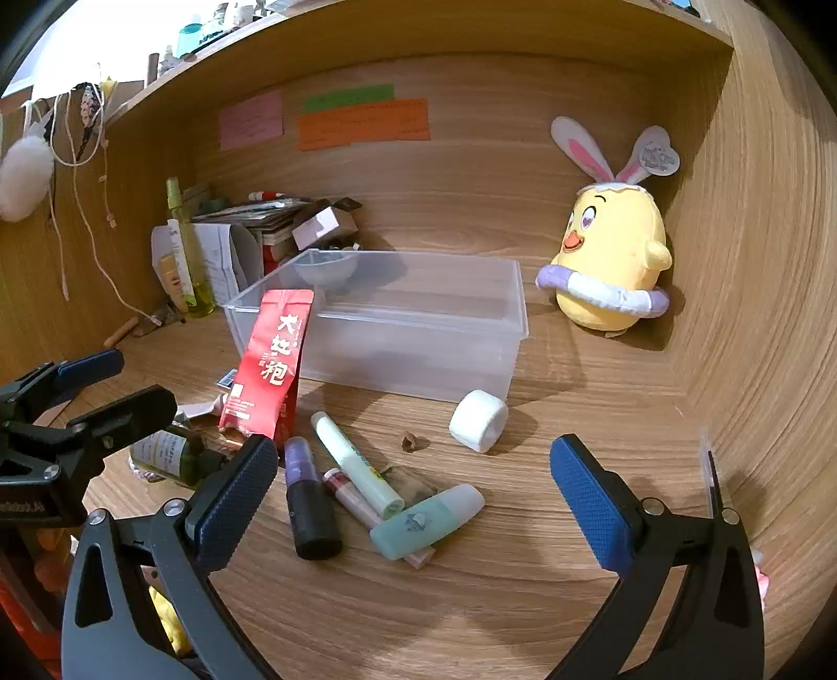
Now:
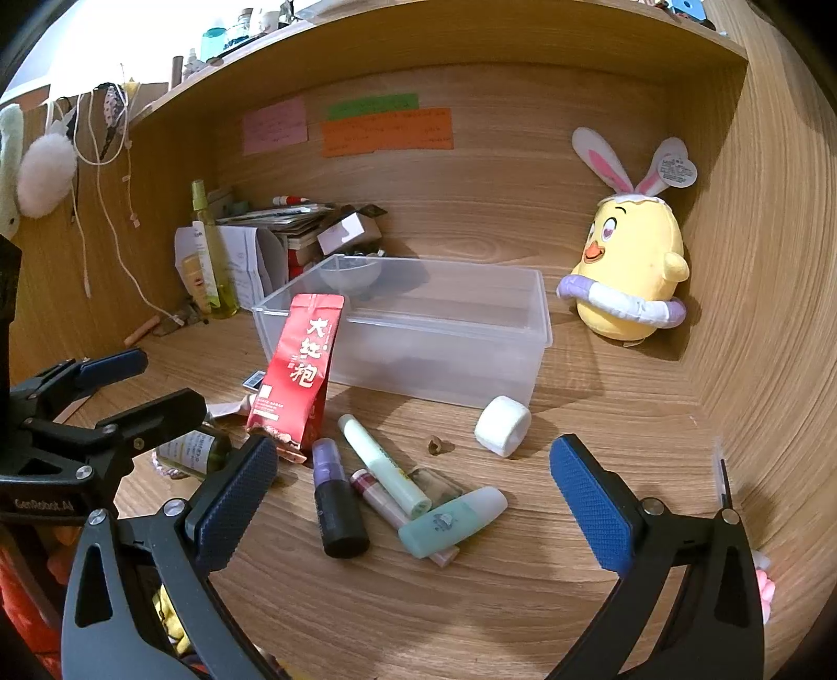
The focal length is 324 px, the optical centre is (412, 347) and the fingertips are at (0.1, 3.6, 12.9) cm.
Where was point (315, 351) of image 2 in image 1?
[285, 348]
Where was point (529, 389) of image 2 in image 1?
[506, 382]
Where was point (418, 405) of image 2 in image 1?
[393, 400]
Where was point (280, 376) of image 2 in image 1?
[251, 374]
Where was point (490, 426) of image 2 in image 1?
[464, 421]
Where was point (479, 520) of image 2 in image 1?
[455, 519]
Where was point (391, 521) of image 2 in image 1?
[363, 521]
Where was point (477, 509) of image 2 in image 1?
[452, 508]
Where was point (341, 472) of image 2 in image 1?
[313, 471]
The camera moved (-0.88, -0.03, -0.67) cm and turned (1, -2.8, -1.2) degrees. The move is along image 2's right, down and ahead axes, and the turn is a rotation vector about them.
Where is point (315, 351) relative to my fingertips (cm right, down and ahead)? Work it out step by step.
Same point in image 1: (285, 348)
Lens distortion: too large to triangulate
Depth: about 24.4 cm
Right of the camera: about -7.6 cm
Down from the camera: about 0.3 cm
From the fingertips = (right, down, depth) - fingertips = (-7.6, 0.3, 24.4) - (0.1, 3.6, 12.9) = (-7.7, -3.3, 11.5) cm
Between the fingers? no
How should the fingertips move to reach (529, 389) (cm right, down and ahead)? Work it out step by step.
Same point in image 1: (506, 382)
Lens distortion: small
Corrected for the turn = (506, 382) rotated by (-1, 2.8, 1.2) degrees = (523, 390)
Parallax in x = 523 - 529 = -6 px, too small to triangulate
Depth: about 24.0 cm
Right of the camera: about 9.1 cm
Down from the camera: about 3.3 cm
From the fingertips = (right, down, depth) - fingertips = (9.1, 3.3, 24.0) - (0.1, 3.6, 12.9) = (9.0, -0.3, 11.1) cm
Between the fingers? no
